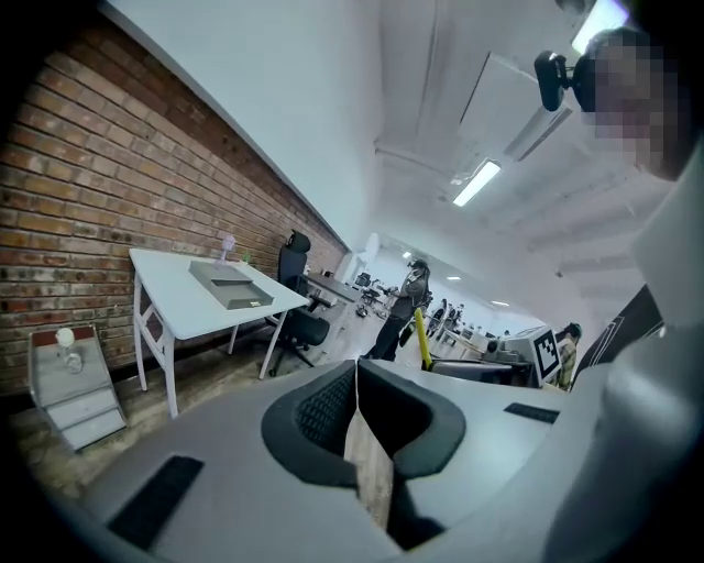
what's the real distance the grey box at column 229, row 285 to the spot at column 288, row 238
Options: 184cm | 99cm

99cm

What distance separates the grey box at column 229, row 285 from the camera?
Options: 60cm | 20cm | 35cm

60cm

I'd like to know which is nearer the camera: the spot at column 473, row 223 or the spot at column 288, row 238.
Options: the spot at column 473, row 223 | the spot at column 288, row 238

the spot at column 288, row 238

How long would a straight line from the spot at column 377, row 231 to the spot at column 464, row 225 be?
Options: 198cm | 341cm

198cm

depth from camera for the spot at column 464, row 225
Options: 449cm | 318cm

318cm

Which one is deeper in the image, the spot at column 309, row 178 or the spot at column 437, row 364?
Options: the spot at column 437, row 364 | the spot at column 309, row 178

the spot at column 309, row 178

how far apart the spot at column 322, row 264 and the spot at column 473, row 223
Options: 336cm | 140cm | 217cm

336cm

